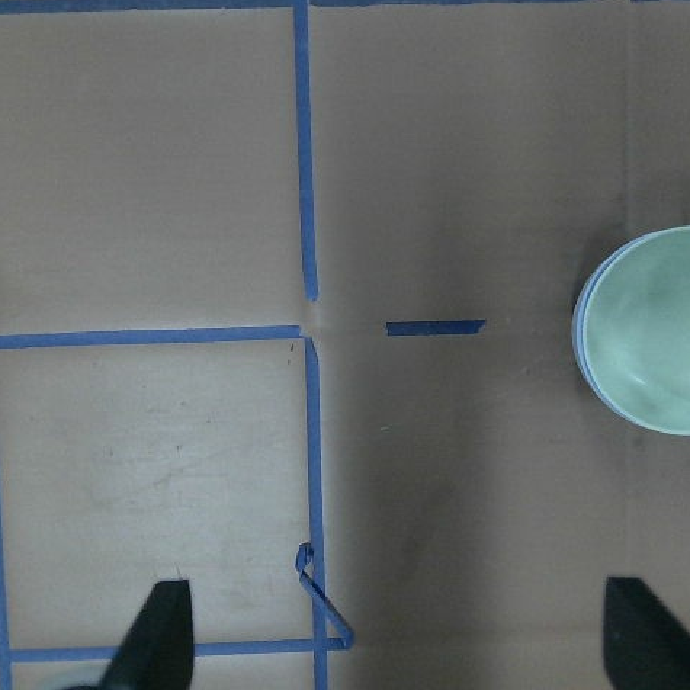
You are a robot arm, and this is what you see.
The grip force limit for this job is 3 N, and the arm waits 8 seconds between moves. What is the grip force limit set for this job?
3 N
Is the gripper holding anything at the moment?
No, it is empty
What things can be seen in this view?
Pale green bowl stacked in another, blue tape, cardboard surface, dark gripper fingers, part of a pale object at the bottom left
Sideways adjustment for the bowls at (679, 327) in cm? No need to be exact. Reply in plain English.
Roughly 22 cm to the right.
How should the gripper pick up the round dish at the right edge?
Move over to the right first, then grip it gently by the rim and lift it straight up.
